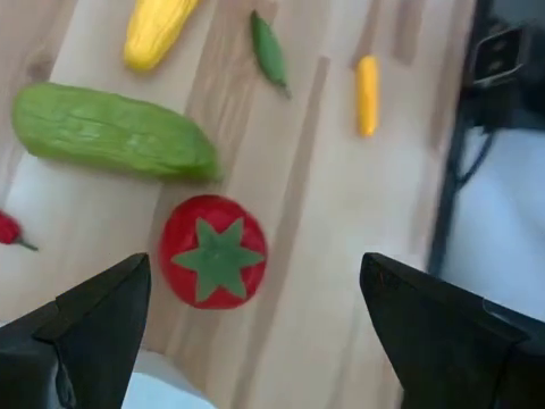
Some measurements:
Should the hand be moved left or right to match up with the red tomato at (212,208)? left
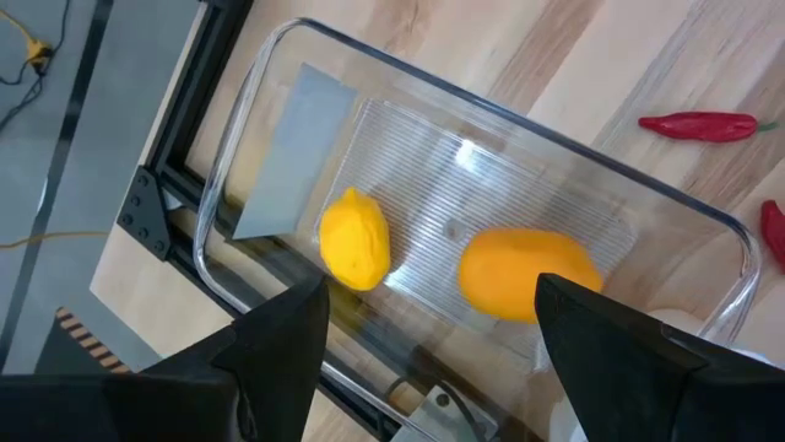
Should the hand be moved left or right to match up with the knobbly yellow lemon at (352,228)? left
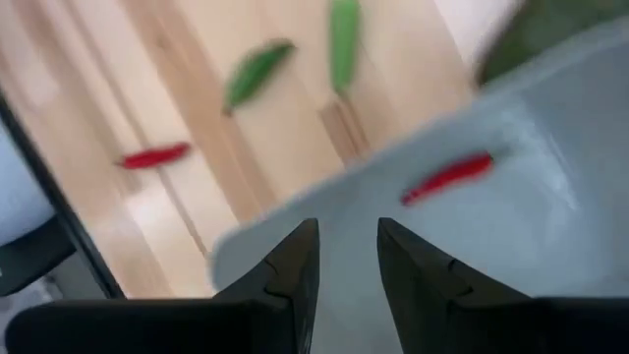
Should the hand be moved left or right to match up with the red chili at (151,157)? left
